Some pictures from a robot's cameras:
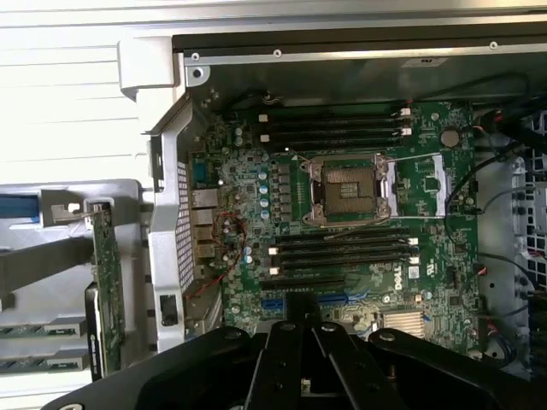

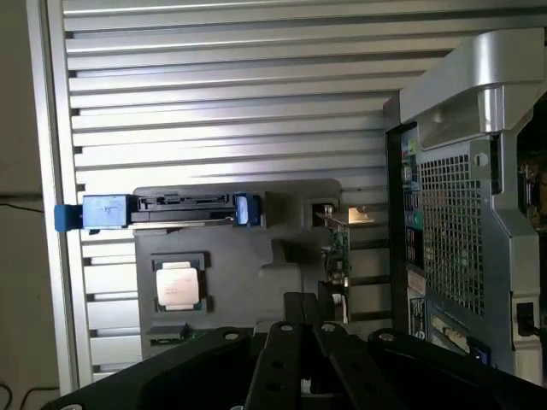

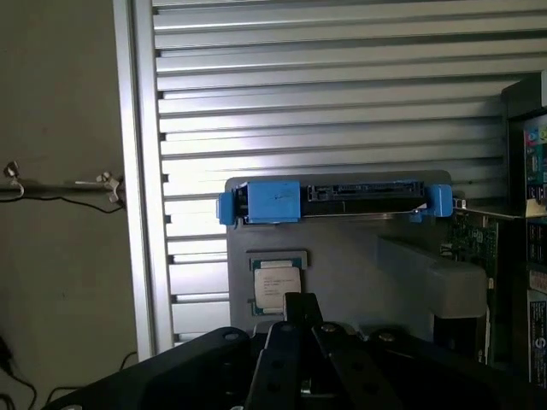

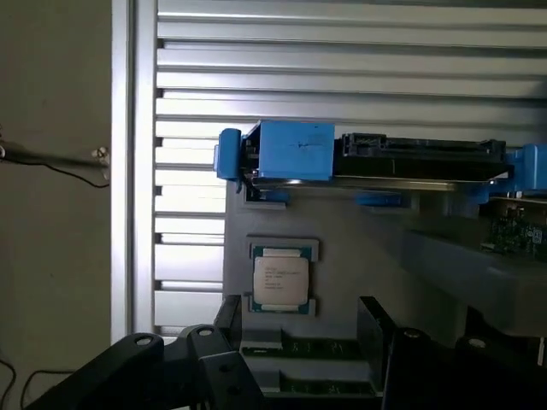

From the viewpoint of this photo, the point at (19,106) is 108 centimeters away.
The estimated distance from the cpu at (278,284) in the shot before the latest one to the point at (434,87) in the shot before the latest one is 24 centimeters.
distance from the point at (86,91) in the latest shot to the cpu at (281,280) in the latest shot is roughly 110 centimeters
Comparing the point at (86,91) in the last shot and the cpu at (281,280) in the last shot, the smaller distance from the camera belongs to the cpu at (281,280) in the last shot.
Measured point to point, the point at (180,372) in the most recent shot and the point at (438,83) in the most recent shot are 28 centimeters apart.
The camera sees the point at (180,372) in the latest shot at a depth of 10 centimeters.
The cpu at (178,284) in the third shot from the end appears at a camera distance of 34 centimeters.
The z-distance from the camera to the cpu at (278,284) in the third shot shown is 31 centimeters.
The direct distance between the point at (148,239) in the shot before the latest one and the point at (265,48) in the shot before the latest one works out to 22 centimeters.
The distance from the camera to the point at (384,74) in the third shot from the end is 35 centimeters.
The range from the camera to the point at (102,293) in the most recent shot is 111 centimeters.
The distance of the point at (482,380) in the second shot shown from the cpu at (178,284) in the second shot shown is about 30 centimeters.
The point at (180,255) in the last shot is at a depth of 28 centimeters.
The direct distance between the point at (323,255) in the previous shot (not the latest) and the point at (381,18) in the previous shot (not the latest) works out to 23 centimeters.
